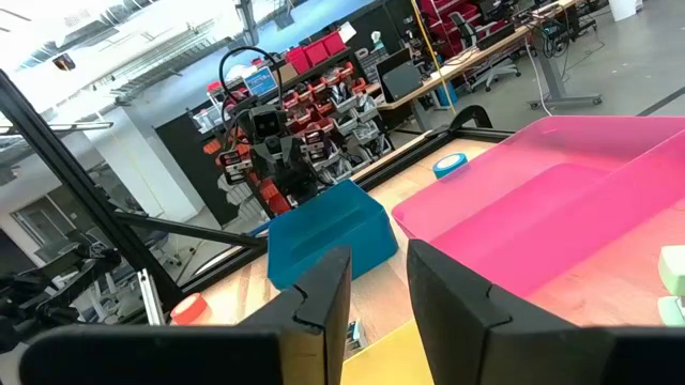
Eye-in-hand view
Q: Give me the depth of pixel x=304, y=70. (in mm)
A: 2296mm
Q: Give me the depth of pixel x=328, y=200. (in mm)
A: 686mm
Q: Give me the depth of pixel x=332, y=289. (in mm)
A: 71mm
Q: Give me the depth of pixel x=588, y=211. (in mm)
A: 295mm
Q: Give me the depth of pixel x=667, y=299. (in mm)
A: 232mm
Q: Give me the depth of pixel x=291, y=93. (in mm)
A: 2345mm
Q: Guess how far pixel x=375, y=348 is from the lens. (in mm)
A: 253mm
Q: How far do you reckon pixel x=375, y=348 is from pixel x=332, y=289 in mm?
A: 207mm
